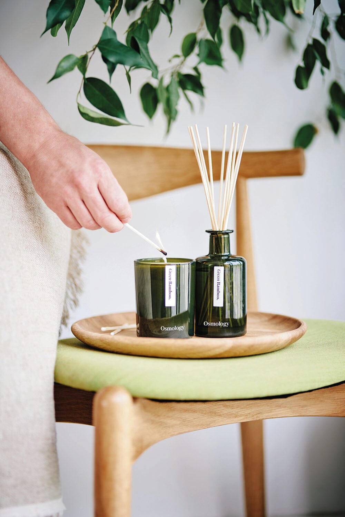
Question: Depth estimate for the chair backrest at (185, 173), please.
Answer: 1.39 m.

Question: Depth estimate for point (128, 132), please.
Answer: 1.57 m.

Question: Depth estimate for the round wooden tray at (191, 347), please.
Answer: 0.90 m.

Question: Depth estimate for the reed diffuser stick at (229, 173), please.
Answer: 1.05 m.

